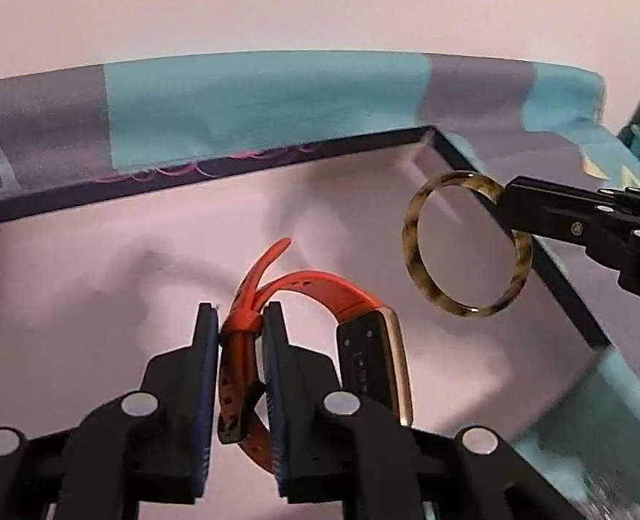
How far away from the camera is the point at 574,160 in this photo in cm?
38.9

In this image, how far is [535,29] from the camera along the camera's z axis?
0.395 metres

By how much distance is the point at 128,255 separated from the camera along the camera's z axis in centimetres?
20.4

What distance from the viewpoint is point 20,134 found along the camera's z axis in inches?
8.48

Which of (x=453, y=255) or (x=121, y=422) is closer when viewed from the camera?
(x=121, y=422)

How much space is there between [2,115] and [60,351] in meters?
0.146

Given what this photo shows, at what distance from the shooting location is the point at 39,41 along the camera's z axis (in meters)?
0.198

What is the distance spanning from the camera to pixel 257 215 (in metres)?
0.240

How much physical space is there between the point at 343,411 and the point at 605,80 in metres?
0.708

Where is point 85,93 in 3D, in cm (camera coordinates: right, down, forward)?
(-13.3, -9.5, 22.2)

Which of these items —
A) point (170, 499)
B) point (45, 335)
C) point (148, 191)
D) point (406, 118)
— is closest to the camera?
point (170, 499)

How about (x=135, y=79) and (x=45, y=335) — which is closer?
(x=45, y=335)

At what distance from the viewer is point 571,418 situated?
216 mm

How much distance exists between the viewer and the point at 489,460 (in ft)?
0.219

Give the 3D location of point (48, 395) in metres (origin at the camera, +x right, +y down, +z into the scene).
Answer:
(-0.105, 0.059, 0.153)

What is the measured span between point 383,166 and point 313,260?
0.323 feet

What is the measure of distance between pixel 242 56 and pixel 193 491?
0.268 metres

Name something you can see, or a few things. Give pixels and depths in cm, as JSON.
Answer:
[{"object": "orange watch", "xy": [342, 312], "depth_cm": 14.8}]
